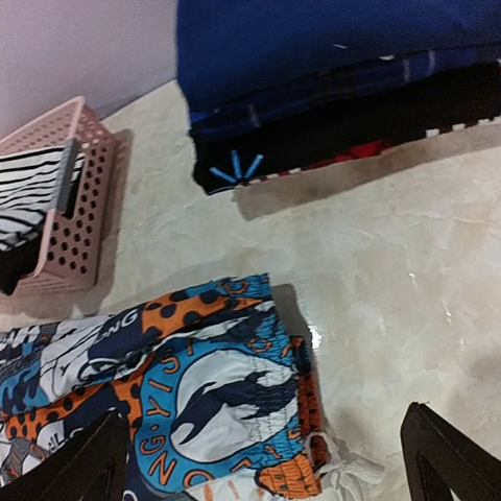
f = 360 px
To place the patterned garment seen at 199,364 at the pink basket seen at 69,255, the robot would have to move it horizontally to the left in the image.
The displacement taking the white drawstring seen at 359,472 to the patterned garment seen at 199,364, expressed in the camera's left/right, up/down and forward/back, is 11 cm to the left, 8 cm up and 2 cm forward.
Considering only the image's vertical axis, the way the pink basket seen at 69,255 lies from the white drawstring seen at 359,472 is up.
